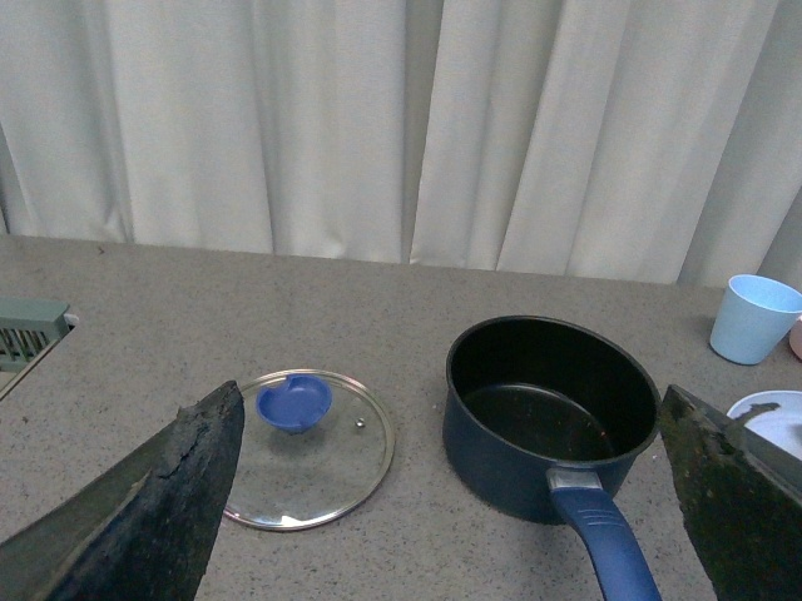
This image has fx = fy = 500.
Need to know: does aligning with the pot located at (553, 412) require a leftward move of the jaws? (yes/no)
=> No
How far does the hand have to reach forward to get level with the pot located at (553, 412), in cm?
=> 28.5 cm
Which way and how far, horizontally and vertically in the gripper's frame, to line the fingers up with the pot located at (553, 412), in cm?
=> 13.7 cm right, then 25.8 cm down
